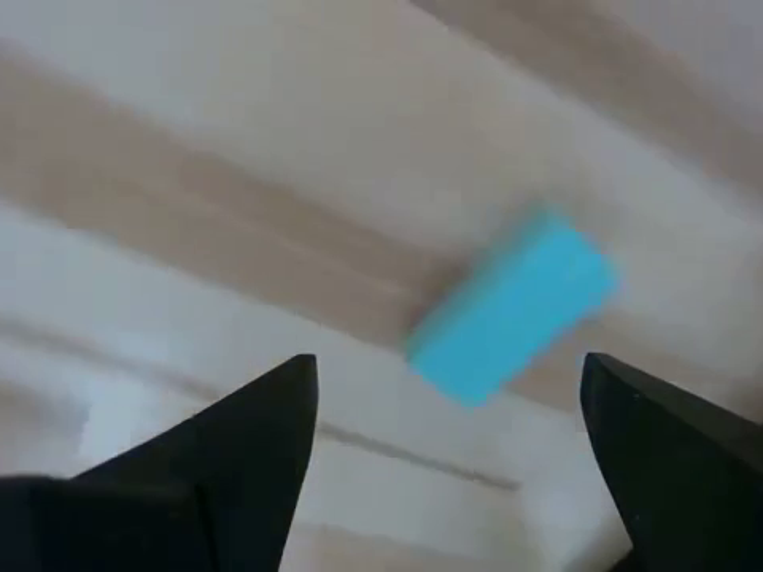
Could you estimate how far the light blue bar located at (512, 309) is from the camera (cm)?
13.7 cm
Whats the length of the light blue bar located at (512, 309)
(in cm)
5.8 cm
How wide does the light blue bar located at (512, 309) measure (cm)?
3.0 cm
